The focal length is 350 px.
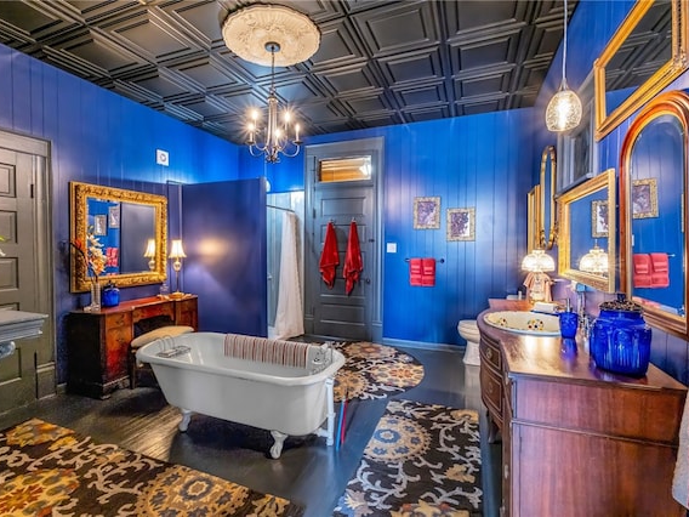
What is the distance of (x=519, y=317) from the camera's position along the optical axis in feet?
7.57

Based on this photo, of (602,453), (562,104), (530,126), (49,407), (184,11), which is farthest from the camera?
(530,126)

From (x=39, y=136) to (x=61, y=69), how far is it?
651mm

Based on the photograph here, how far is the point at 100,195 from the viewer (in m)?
3.27

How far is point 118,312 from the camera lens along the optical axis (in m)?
3.01

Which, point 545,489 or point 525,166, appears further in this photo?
point 525,166

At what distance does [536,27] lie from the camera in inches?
99.7

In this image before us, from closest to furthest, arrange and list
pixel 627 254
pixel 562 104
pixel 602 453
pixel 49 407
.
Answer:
pixel 602 453 < pixel 627 254 < pixel 562 104 < pixel 49 407

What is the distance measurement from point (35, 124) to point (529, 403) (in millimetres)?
3934

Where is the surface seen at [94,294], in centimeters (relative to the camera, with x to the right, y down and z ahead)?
(-233, 33, 313)

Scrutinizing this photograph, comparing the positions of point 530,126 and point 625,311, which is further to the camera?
point 530,126

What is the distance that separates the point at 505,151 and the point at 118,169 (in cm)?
427

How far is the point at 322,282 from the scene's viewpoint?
4882mm

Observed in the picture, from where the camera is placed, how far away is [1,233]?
8.48 feet

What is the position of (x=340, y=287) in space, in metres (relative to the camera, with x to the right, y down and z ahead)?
(-0.07, 0.40, 4.81)

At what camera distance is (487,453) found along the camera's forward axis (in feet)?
7.19

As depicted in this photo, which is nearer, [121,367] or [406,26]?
[406,26]

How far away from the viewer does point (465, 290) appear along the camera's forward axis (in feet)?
14.1

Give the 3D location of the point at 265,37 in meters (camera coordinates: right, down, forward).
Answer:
(-0.54, -1.50, 2.33)

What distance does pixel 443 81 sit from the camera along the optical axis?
334 cm

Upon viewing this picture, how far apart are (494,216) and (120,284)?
420 centimetres

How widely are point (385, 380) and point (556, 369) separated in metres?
2.29

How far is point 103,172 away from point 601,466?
13.8 feet
